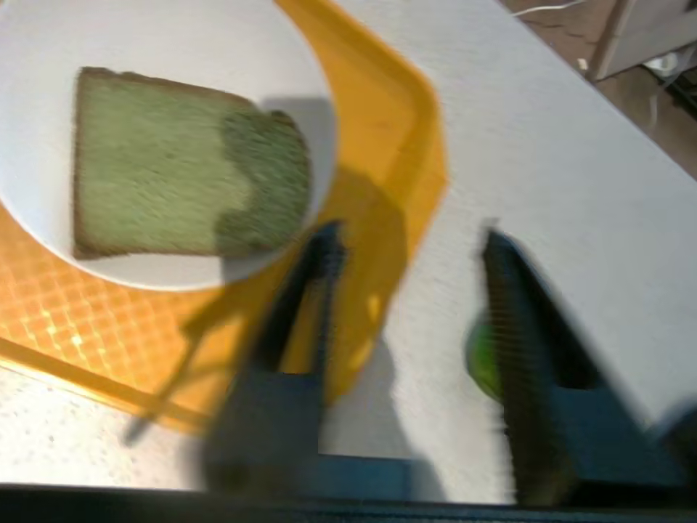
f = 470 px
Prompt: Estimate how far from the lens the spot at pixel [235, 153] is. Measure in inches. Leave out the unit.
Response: 11.4

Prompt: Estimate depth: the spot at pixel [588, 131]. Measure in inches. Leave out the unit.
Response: 16.4

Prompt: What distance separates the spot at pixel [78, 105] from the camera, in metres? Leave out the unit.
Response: 0.257

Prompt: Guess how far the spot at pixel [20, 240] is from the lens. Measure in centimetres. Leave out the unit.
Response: 26.7

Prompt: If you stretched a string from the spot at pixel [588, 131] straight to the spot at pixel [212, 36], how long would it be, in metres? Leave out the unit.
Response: 0.329

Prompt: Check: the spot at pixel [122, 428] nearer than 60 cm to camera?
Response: yes

